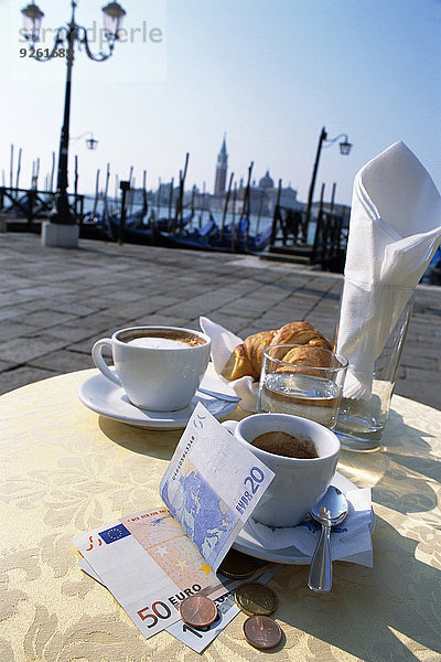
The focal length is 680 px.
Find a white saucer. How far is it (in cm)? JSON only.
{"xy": [139, 417], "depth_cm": 58.8}
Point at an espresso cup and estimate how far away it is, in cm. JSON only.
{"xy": [156, 364], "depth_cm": 58.3}
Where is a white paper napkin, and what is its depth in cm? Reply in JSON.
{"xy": [309, 533], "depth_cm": 45.9}
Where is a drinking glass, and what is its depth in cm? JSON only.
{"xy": [385, 370], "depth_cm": 60.2}
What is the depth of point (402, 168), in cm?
60.2
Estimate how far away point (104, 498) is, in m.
0.50
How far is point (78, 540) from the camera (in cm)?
45.5
